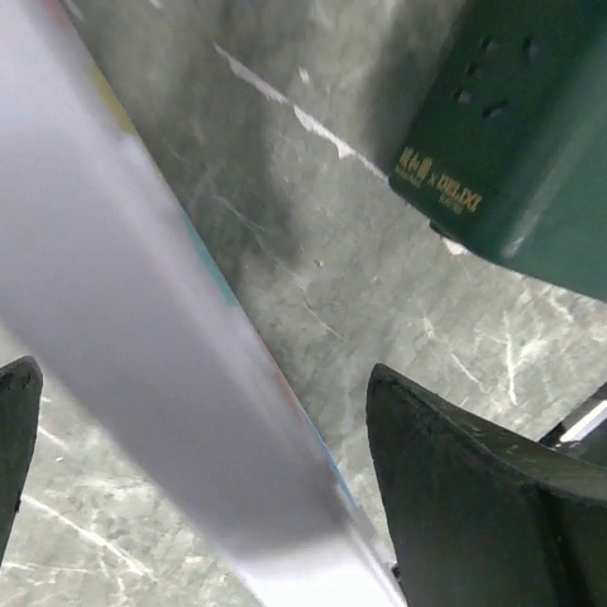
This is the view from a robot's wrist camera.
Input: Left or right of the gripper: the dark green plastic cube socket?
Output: right
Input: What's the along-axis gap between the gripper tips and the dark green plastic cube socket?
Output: roughly 17 mm
